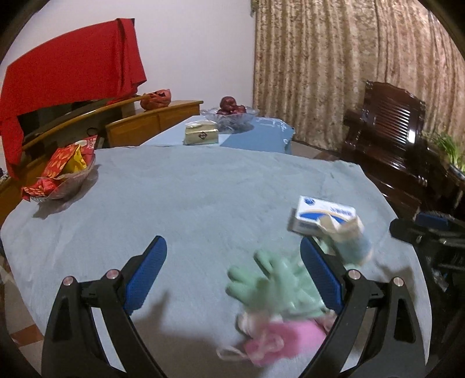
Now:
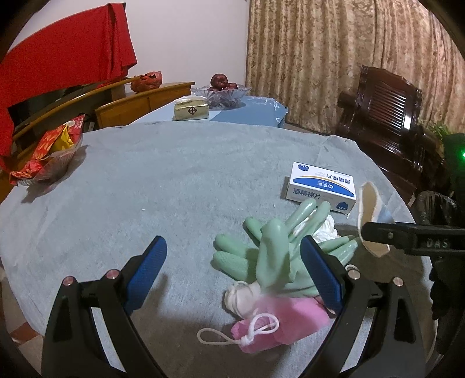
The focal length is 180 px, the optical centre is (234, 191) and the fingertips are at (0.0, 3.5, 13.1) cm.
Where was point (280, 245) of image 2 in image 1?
[286, 274]
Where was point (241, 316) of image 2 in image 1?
[252, 336]
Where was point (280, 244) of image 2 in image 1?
[287, 274]
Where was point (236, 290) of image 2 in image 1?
[248, 315]
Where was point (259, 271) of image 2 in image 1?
[268, 298]
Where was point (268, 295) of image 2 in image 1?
[276, 319]
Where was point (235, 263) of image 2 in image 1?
[247, 292]
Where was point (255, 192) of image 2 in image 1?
[264, 223]
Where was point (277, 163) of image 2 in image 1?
[285, 193]
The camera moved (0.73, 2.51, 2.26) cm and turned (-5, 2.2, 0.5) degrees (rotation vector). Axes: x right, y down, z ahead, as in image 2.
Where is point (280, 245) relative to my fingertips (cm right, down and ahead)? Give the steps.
Same point in image 1: (286, 274)
Lens distortion: too large to triangulate
Depth by eye ≈ 13.3 cm
Right of the camera ≈ 3.6 cm
Down from the camera ≈ 4.2 cm
Offset = (right, down, depth) - fingertips = (3.6, 4.2, 13.3) - (0.0, 3.5, 13.1) = (3.6, 0.7, 0.2) cm
Between the fingers? maybe
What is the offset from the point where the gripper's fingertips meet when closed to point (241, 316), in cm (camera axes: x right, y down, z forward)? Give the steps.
Same point in image 1: (252, 336)
Lens distortion: too large to triangulate
Depth by eye ≈ 11.9 cm
Right of the camera ≈ 0.6 cm
Down from the camera ≈ 10.1 cm
Offset = (right, down, depth) - fingertips = (0.6, 10.1, 11.9) - (0.0, 3.5, 13.1) = (0.6, 6.6, -1.2) cm
Between the fingers? no
